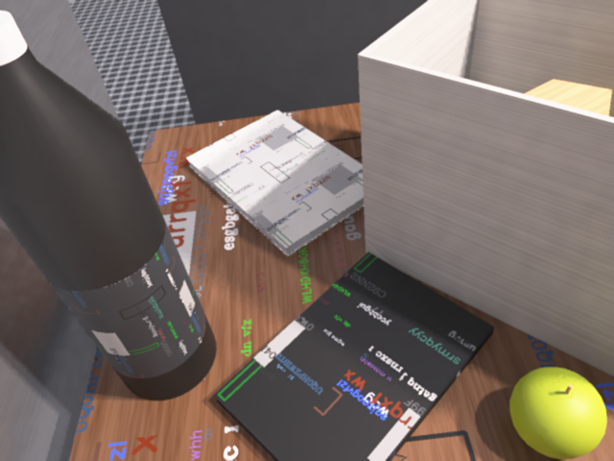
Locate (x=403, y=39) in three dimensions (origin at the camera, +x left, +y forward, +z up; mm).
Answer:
(-77, 411, 152)

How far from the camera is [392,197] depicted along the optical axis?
45.1cm

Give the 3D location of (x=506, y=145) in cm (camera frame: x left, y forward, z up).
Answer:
(-13.3, 34.4, 5.7)

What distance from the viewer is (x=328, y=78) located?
1051 mm

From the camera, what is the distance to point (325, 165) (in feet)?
2.031

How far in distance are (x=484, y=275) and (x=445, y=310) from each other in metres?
0.049

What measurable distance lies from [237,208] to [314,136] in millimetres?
145

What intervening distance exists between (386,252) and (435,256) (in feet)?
0.189

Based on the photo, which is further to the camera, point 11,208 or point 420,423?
point 420,423

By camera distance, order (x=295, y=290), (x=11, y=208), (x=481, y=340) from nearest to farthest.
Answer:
(x=11, y=208), (x=481, y=340), (x=295, y=290)

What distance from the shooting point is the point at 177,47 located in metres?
0.982

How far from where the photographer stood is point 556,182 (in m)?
0.337

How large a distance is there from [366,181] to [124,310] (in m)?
0.231

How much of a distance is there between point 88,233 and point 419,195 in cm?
25.7

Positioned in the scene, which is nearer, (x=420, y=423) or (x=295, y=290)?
(x=420, y=423)

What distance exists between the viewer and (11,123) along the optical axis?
0.866ft

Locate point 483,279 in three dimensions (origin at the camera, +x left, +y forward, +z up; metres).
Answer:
(-0.151, 0.442, -0.043)

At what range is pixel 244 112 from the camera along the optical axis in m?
1.094

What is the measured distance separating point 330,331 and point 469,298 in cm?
13.1

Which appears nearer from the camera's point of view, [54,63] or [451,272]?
[451,272]

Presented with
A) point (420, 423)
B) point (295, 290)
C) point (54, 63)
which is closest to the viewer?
point (420, 423)

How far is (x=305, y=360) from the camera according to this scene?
0.441 metres

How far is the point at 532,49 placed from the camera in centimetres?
49.2
